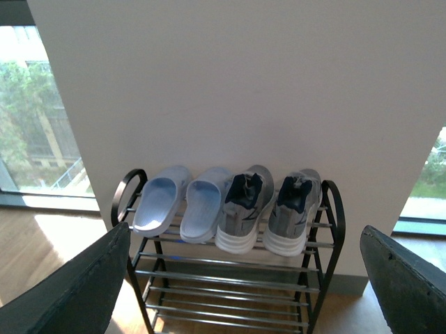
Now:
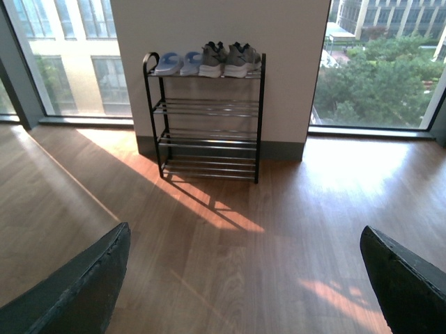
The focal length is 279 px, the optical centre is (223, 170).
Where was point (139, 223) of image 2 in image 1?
hidden
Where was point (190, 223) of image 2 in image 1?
hidden
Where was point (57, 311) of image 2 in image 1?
on the gripper
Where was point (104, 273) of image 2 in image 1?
on the gripper
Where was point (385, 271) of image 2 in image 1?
on the gripper
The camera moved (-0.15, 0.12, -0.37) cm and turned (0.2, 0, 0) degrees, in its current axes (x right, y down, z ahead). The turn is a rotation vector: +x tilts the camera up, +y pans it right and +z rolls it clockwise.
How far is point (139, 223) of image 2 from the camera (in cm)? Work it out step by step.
Same point in image 1: hidden, so can't triangulate
Estimated depth ≈ 111.5 cm
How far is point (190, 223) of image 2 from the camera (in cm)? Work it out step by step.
Same point in image 1: hidden, so can't triangulate
Estimated depth ≈ 111.3 cm
